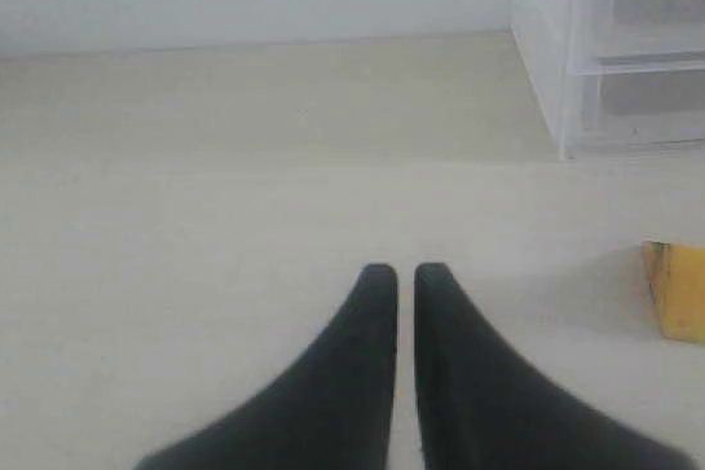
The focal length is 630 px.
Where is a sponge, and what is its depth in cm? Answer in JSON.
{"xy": [696, 289], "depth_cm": 32.0}
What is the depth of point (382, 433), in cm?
6.7
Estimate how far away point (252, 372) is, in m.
0.33
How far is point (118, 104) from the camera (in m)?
0.59
